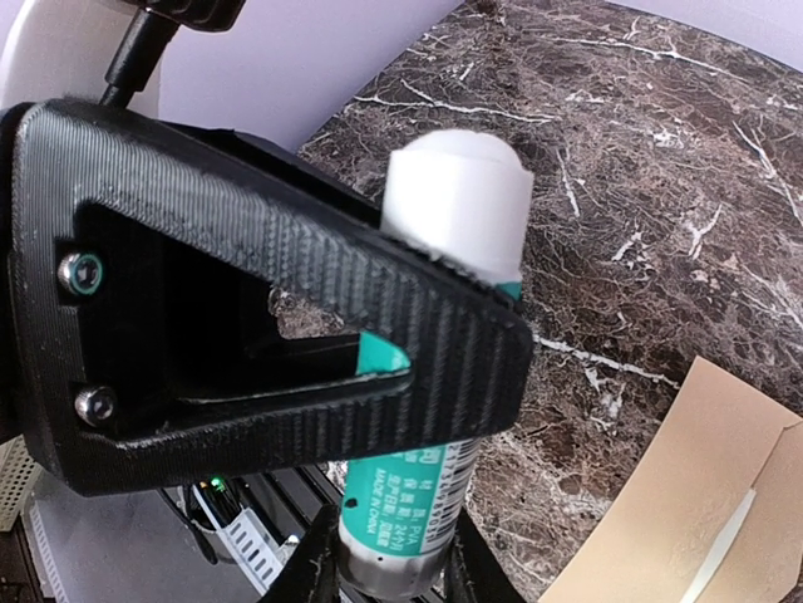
Hey, the gripper's getting a bit close to the envelope — which way should it scoot sideways to line up? Answer: right
which way does the envelope need to move to get to the white cap at pixel (458,189)? left or right? Answer: left
Is the envelope supposed to come closer to the camera or go farther from the camera to get to the white cap at pixel (458,189)? Answer: closer
To head to the white cap at pixel (458,189), should the envelope move down or up in the image? Answer: up
